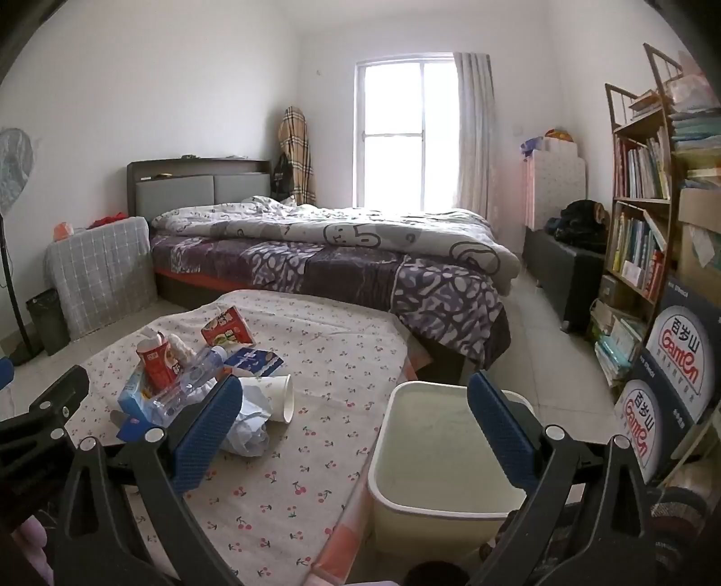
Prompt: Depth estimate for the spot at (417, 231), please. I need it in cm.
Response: 79.8 cm.

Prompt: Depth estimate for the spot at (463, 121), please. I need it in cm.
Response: 205.5 cm.

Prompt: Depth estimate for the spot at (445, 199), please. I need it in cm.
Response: 249.5 cm.

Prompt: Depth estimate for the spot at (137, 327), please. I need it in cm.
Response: 107.6 cm.

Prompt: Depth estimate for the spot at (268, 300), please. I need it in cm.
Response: 70.6 cm.

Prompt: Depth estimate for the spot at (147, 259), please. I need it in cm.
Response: 125.4 cm.

